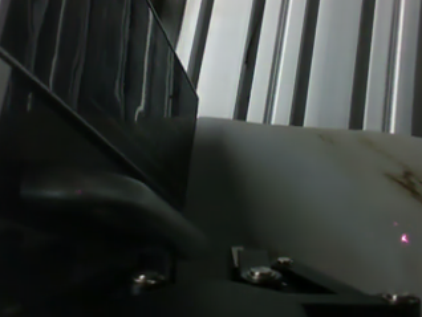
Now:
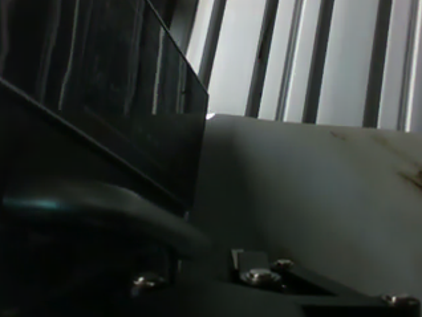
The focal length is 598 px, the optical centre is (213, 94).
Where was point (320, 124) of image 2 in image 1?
[307, 126]
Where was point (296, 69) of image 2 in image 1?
[283, 74]
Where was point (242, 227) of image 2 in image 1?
[231, 229]
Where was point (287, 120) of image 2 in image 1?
[274, 122]
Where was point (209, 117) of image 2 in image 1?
[198, 120]
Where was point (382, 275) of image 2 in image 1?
[371, 274]
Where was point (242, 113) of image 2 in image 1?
[230, 116]
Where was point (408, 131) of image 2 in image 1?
[392, 133]
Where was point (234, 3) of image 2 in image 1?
[220, 9]
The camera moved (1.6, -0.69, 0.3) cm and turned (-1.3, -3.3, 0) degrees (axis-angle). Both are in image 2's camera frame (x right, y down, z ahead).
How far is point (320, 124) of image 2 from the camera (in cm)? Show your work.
Match in image 1: (307, 126)
Lens distortion: small
Without the rotation = (307, 126) rotated by (1.3, 3.3, 0) degrees = (343, 113)
Parallax in x = 343 - 320 = 23 px
Pixels from centre = 343 - 213 = 130 px
Depth = (focal length * move right - pixels from centre * move ahead) / parallax = (598 * 1.6 - 130 * 0.3) / 23 = (956.8 - 39) / 23 = 917.8 / 23 = 39.9 cm
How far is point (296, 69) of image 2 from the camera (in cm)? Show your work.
Match in image 1: (283, 74)
Lens distortion: small
Without the rotation = (283, 74) rotated by (1.3, 3.3, 0) degrees = (318, 60)
Parallax in x = 318 - 296 = 22 px
Pixels from centre = 318 - 213 = 105 px
Depth = (focal length * move right - pixels from centre * move ahead) / parallax = (598 * 1.6 - 105 * 0.3) / 22 = (956.8 - 31.5) / 22 = 925.3 / 22 = 42.1 cm
